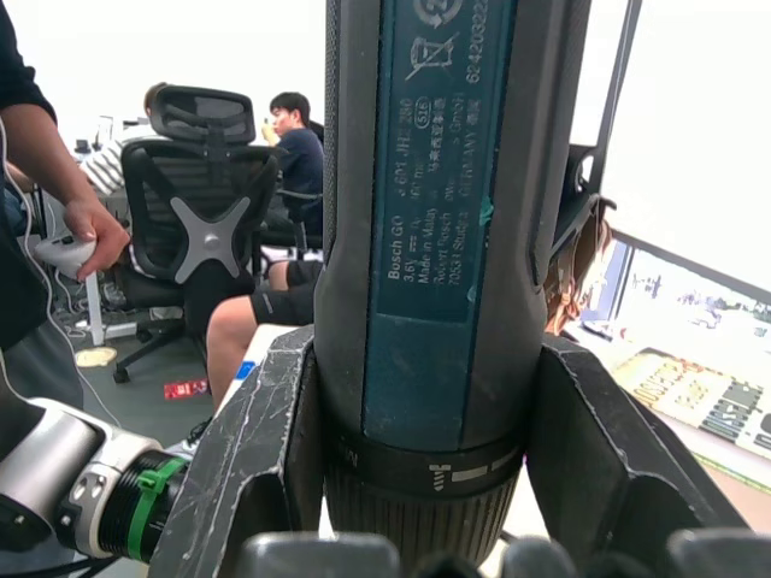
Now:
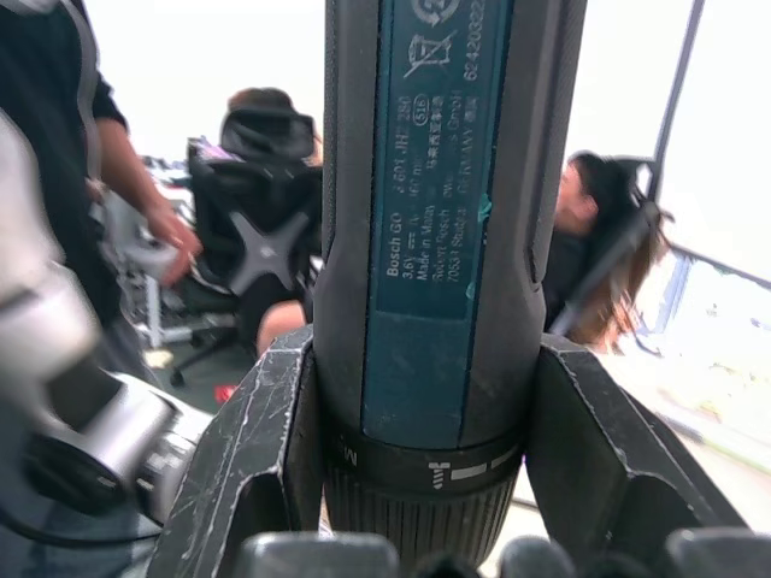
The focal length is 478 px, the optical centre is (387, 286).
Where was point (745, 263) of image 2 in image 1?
[680, 249]
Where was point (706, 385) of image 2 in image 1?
[642, 372]
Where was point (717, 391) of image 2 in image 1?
[651, 378]
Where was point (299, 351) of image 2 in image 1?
on the gripper
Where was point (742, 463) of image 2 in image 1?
hidden
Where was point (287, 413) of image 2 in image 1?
on the gripper
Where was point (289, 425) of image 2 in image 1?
on the gripper
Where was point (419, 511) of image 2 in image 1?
on the gripper
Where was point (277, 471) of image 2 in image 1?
on the gripper
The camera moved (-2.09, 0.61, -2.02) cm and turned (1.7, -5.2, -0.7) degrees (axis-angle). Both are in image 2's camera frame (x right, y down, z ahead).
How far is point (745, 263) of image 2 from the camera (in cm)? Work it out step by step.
In image 1: (680, 249)
Lens distortion: small
Without the rotation = (680, 249) rotated by (-1.7, 5.2, 0.7) degrees = (743, 265)
Parallax in x = 743 − 745 = -2 px, too small to triangulate
Depth by eye ≈ 100.8 cm
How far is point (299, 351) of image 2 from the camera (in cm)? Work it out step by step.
In image 1: it moves with the camera, so can't triangulate
Depth by eye ≈ 7.9 cm
